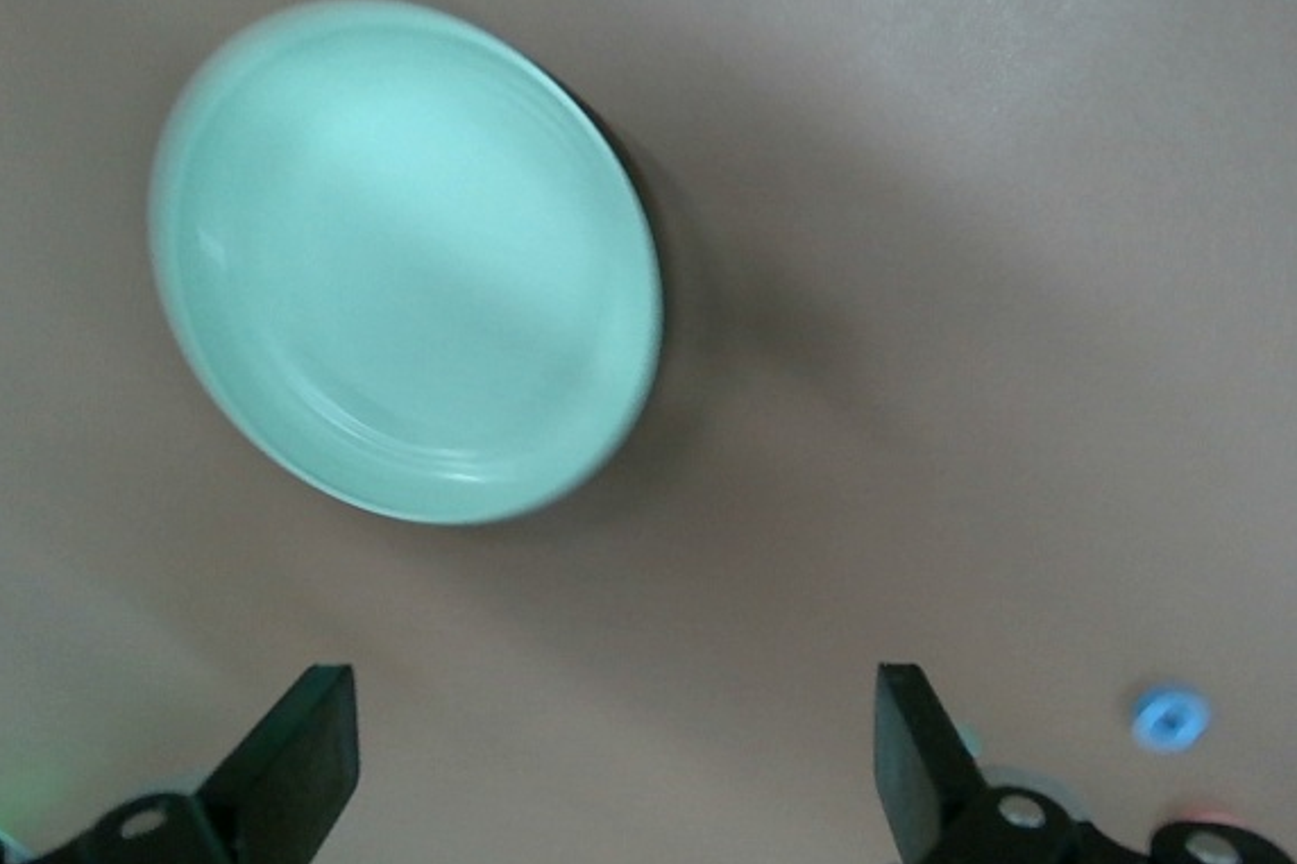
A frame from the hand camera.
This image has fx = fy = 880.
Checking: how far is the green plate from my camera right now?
roughly 0.346m
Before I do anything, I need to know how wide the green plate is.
roughly 0.203m
